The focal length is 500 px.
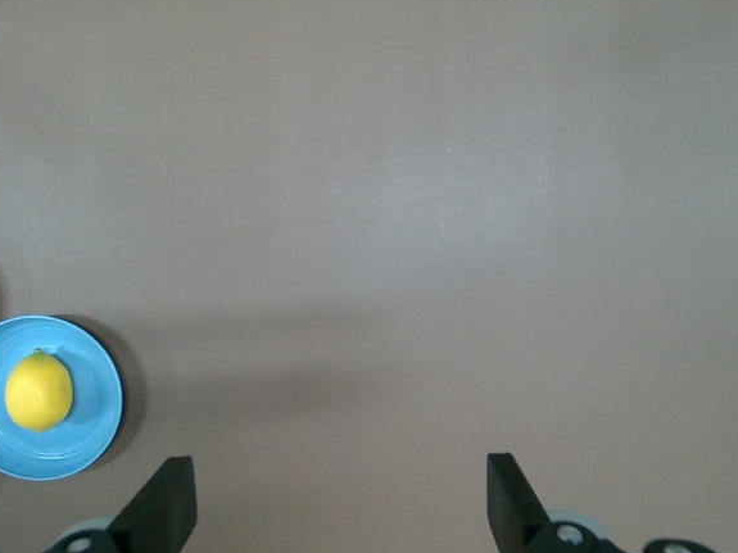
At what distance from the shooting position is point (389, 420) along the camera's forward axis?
60.9 centimetres

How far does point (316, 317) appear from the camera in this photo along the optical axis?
603 mm

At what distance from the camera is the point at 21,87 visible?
593 mm

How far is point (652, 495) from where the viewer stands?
61.0 centimetres

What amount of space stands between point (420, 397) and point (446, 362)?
5.3 centimetres

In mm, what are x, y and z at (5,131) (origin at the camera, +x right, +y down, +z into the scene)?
(-434, -173, 595)

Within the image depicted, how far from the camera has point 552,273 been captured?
59.8cm

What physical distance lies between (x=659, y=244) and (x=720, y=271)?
84 mm

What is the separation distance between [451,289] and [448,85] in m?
0.242

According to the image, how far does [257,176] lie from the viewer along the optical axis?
0.595 metres

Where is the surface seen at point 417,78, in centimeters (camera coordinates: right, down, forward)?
(5.8, -23.4, 58.7)

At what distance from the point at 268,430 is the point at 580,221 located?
0.457m

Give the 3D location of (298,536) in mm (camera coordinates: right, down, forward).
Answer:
(-88, 327, 618)

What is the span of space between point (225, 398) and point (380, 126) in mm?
380

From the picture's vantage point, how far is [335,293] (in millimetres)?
601

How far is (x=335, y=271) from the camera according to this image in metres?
0.600

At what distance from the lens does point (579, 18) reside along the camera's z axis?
0.582 meters

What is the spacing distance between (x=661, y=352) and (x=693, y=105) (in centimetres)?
29.9
